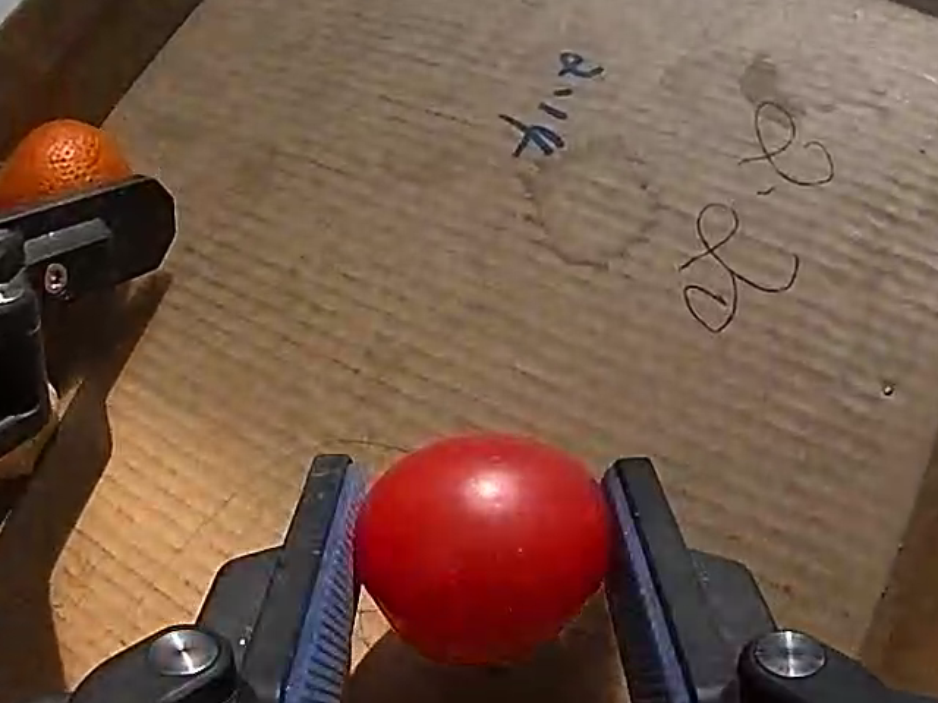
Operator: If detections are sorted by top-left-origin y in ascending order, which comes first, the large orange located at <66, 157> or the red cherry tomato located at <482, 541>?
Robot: the large orange
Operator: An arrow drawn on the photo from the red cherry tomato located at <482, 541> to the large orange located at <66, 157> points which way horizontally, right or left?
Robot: left
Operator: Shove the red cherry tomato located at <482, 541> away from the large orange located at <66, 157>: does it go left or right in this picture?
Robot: right
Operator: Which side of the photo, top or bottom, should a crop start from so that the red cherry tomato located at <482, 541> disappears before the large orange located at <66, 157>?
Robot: bottom
